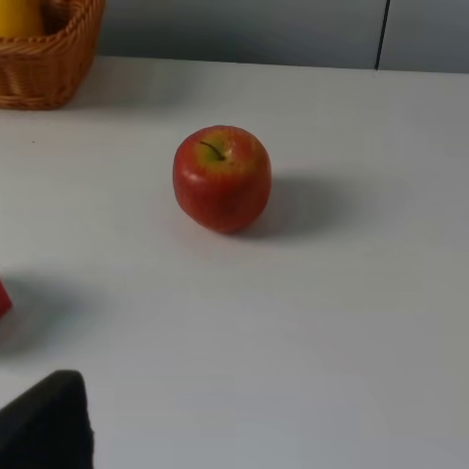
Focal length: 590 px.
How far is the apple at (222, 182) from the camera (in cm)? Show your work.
Real size ≈ 8.5 cm
Opposite edges: (222, 125), (222, 233)
Size in pixels = 233 − 125 = 108 px
Depth = focal length × real size ÷ size in pixels = 590 × 8.5 ÷ 108 = 46.4 cm
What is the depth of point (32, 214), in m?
0.489
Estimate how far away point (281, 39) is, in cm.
72.5
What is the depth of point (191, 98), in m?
0.609
